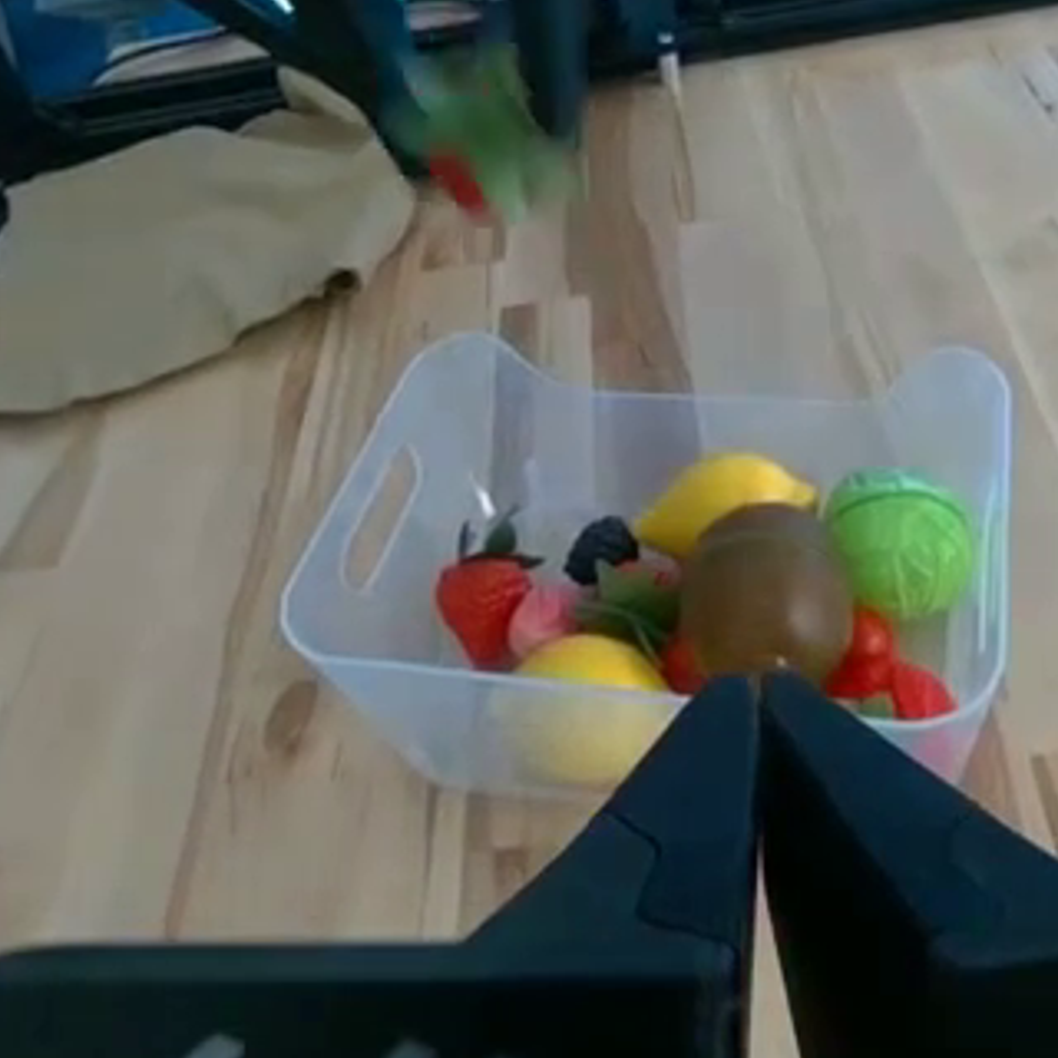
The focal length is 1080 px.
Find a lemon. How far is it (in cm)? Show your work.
Position in the image: (722, 497)
Opposite edges: (636, 528), (788, 471)
Apparent size = √((788 - 636)² + (528 - 471)²) = 162 px
True size ≈ 5.6 cm
Distance from the camera = focal length × true size / apparent size = 1080 × 5.6 / 162 = 37.3 cm
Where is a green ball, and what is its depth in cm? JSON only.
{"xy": [910, 540], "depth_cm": 33.1}
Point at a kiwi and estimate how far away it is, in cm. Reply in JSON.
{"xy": [765, 586], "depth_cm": 31.4}
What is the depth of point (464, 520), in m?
0.401
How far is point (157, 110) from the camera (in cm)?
70.6
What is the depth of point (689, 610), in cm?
33.0
